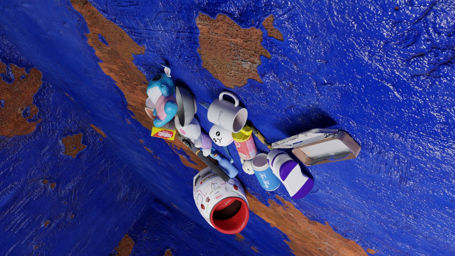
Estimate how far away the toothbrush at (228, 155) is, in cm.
136.7
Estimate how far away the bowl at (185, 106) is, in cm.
116.4
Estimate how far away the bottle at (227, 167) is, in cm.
144.2
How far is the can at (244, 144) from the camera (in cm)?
112.7
